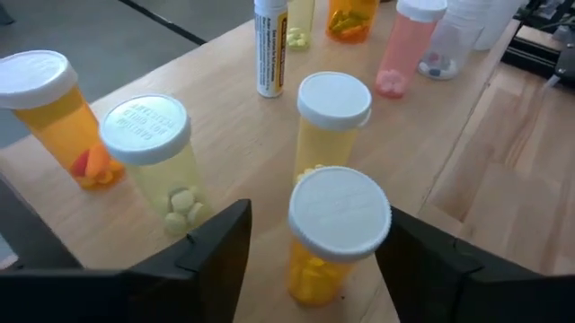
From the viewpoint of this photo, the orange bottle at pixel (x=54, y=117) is 112 millimetres away.
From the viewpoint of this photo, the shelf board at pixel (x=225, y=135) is 176 millimetres away.
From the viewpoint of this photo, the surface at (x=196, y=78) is 208 millimetres away.
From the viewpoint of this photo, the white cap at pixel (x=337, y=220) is 74 millimetres away.
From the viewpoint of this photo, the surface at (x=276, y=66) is 180 millimetres away.
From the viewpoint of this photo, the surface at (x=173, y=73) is 211 millimetres away.
